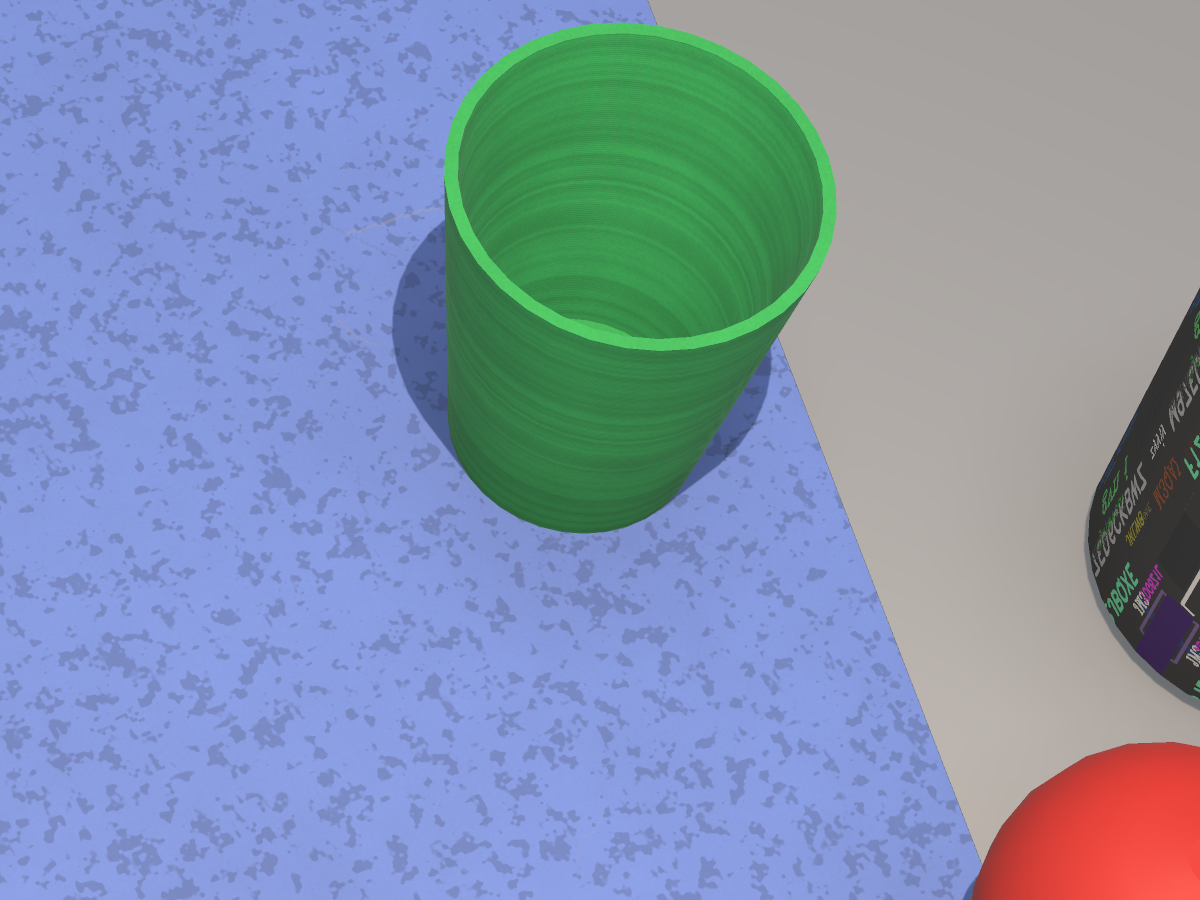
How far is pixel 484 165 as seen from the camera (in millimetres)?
868

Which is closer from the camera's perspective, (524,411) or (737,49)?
(524,411)

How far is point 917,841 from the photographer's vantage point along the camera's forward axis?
88.3 cm

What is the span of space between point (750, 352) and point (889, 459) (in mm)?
104

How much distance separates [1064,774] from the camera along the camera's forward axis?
2.730 feet

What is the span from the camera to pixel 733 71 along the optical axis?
33.96 inches

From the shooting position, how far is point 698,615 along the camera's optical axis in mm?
904

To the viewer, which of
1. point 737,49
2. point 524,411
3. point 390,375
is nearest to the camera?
point 524,411

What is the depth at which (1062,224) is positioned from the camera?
979 millimetres

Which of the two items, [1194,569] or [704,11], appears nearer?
[1194,569]

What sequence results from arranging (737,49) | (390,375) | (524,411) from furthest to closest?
(737,49)
(390,375)
(524,411)

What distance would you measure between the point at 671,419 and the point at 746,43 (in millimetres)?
169

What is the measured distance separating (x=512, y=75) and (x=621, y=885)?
0.18 meters

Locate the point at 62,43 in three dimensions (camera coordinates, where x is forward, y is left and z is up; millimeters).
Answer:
(961, 133, 101)

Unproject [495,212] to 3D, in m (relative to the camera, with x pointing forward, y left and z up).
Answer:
(0.888, 0.024, 0.054)

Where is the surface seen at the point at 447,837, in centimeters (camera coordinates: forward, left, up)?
(86.5, 3.4, -8.6)

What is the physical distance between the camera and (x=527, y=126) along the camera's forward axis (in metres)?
0.87

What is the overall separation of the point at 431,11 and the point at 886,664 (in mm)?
210

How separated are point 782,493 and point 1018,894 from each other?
14.6 cm

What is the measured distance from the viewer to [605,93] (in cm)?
87.6

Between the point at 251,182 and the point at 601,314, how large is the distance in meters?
0.09

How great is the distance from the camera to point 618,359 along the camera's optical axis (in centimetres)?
82.4
